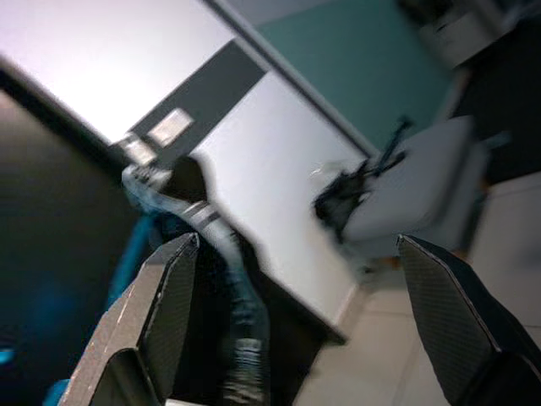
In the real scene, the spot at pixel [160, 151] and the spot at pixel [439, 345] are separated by 119.5 centimetres, point to point.
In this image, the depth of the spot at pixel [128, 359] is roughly 6.8 centimetres.
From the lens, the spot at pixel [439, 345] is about 8.7 centimetres away.
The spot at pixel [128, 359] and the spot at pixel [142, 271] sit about 2.4 centimetres from each other.
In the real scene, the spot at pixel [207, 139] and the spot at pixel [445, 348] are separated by 124.3 centimetres, point to point.
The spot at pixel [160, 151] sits 118.5 centimetres from the camera.
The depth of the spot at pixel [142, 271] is 8.8 centimetres.
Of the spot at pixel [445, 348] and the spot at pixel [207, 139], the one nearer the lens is the spot at pixel [445, 348].
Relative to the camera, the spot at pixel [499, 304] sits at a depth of 7.7 centimetres.
